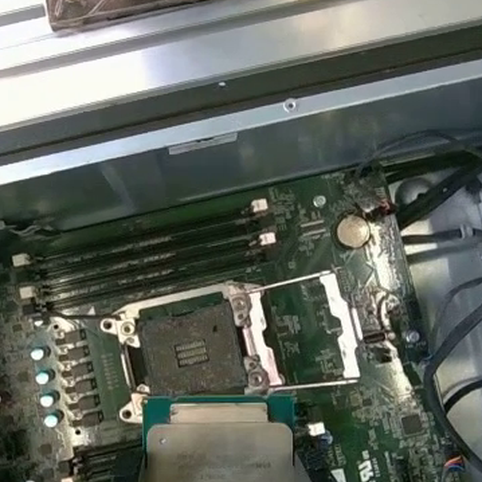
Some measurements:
<question>To grasp the round coin battery seen at (348, 227), what opening width is needed in m? Tell me briefly.</question>
<answer>I'd say 0.020 m.</answer>
<question>camera to the cpu cover seen at (312, 329) distance pls
(Unit: m) Tell me briefly.</question>
<answer>0.328 m.</answer>
